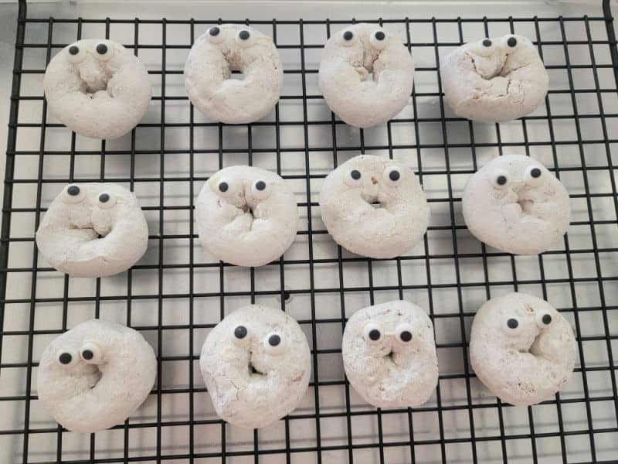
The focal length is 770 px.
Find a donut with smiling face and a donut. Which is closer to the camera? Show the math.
Donut with smiling face: pixel (374, 206), depth ≈ 41.0 cm
Donut: pixel (255, 366), depth ≈ 37.1 cm
Depths: 37.1 < 41.0
Closer to the camera: donut
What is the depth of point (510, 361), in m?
0.378
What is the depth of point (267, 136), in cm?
42.7
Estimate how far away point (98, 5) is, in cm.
44.9
